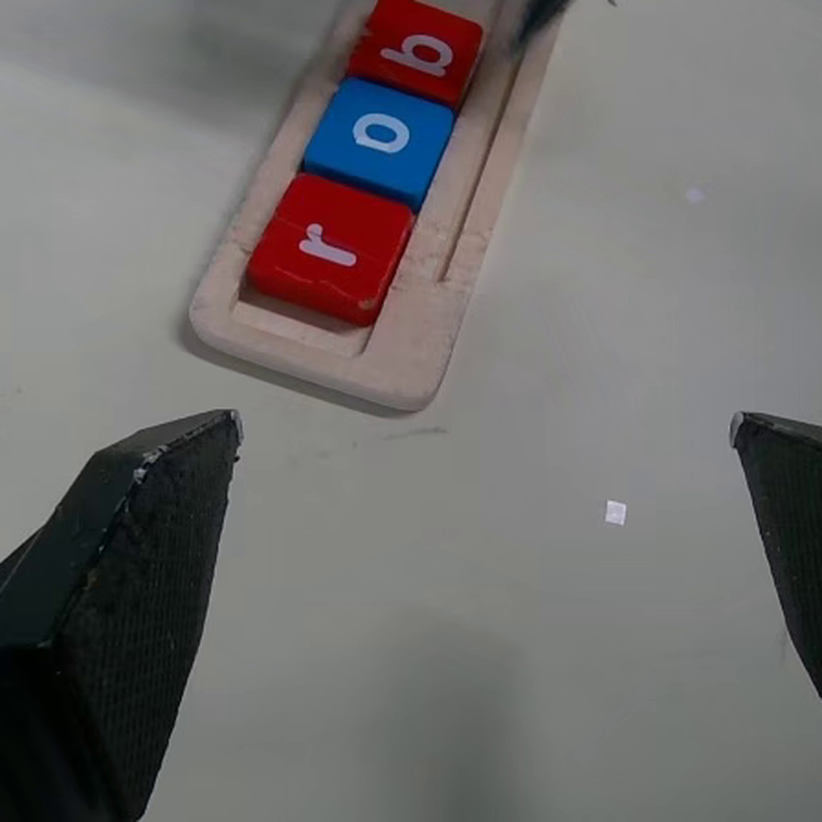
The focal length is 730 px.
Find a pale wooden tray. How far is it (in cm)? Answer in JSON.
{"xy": [386, 366], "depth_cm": 16.1}
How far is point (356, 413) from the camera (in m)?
0.16
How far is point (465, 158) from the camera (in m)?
0.19
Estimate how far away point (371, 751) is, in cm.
12.9
